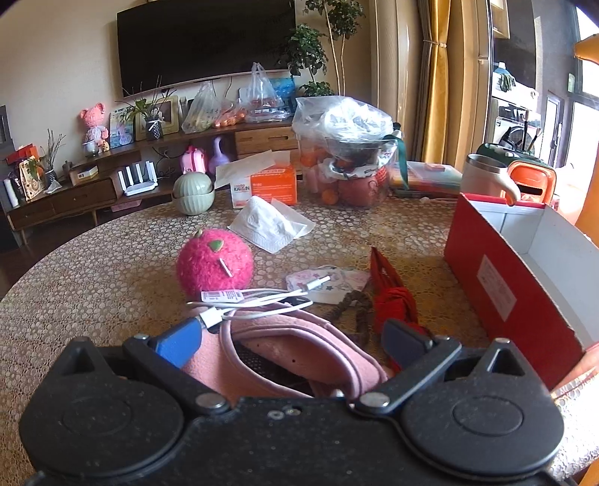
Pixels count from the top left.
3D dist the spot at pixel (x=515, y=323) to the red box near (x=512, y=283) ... 4.0cm
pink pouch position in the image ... (x=300, y=348)
